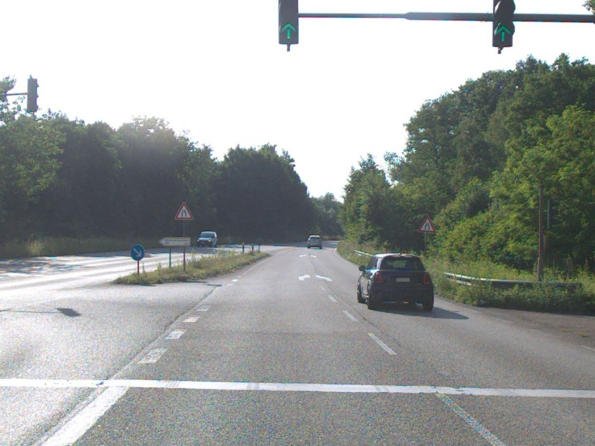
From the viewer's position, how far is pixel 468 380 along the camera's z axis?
10.1 meters

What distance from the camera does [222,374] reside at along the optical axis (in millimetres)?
10154

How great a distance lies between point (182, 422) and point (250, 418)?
629 mm

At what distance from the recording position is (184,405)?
8100mm

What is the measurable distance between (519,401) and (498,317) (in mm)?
11532

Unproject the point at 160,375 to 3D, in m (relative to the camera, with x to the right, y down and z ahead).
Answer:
(-1.63, 1.73, 9.88)

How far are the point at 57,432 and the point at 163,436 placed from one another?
2.90ft

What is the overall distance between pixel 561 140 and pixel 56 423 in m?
35.5

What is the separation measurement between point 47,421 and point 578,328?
44.8 ft

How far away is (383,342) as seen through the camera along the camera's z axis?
14.1 m

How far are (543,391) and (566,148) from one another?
1258 inches

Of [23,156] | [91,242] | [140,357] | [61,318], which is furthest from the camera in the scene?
[91,242]

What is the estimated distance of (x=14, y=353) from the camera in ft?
38.5

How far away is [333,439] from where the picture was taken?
22.2ft

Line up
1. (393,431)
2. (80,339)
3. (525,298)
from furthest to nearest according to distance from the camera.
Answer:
(525,298) > (80,339) > (393,431)

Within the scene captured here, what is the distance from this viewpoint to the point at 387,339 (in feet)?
48.1

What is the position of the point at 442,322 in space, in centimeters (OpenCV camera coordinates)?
(319, 209, 1840)

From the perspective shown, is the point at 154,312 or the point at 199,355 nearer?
the point at 199,355

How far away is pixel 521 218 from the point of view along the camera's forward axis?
130ft

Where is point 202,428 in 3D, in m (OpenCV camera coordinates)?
(-0.81, 1.68, 7.10)

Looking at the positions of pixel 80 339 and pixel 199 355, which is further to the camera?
pixel 80 339

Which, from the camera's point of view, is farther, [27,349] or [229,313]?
[229,313]

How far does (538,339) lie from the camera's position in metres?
15.2
